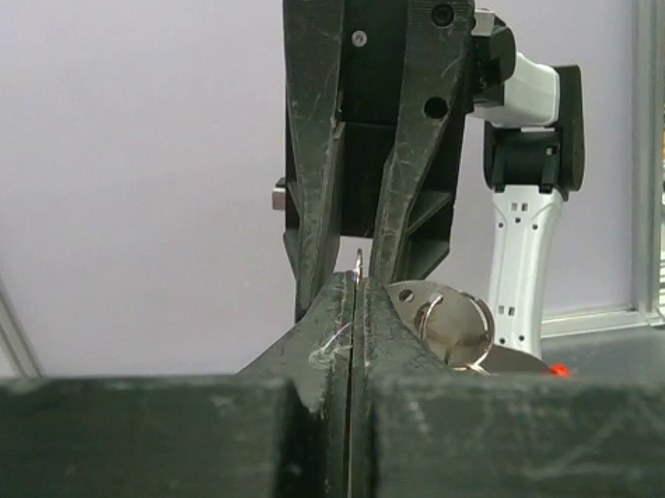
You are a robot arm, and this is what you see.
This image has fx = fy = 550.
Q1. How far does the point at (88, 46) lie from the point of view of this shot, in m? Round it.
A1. 0.73

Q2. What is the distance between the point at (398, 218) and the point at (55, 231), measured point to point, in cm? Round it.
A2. 82

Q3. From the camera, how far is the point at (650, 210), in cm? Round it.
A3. 73

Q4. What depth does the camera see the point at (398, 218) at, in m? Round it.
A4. 0.17

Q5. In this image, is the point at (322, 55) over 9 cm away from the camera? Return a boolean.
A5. True

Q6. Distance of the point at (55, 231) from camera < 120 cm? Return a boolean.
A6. True

